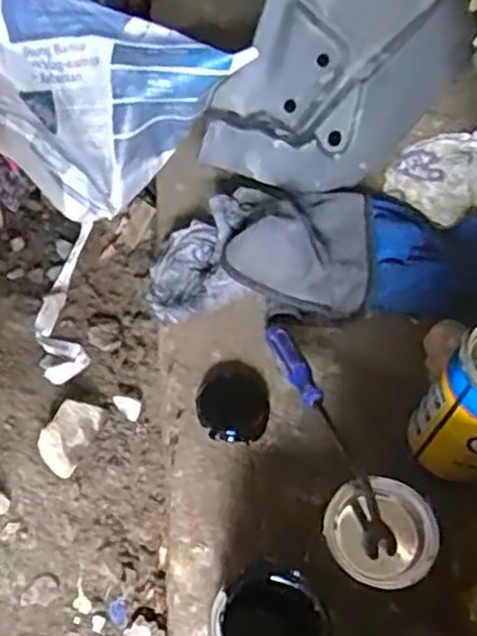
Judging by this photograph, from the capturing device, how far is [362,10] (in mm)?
642

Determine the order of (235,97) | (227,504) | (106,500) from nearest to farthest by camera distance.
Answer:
1. (227,504)
2. (106,500)
3. (235,97)

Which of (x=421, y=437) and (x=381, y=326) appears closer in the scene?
(x=421, y=437)

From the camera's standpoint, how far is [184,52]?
2.098ft

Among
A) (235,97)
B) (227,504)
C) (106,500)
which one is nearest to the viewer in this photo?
(227,504)

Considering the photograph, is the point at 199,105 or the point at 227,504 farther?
the point at 199,105

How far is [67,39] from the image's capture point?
26.08 inches

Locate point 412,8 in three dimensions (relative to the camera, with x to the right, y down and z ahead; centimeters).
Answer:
(15.1, -27.0, 63.7)

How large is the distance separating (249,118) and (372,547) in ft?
1.314

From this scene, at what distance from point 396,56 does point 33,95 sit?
0.353m

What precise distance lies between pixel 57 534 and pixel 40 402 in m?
0.129

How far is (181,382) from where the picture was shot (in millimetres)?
592

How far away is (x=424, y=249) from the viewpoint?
25.76 inches

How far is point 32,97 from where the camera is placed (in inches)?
27.90

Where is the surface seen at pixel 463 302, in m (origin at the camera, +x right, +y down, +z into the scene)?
(0.194, -0.012, 0.621)

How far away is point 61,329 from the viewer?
0.689 meters

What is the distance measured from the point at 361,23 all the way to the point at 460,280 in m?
0.247

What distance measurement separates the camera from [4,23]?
27.39 inches

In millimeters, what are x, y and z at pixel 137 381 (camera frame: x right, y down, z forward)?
(-95, 59, 652)

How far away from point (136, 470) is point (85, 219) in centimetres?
25.4

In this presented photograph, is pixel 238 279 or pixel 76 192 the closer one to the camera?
pixel 238 279

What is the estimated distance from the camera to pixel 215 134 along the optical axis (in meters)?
0.661

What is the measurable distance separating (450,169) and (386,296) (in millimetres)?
183
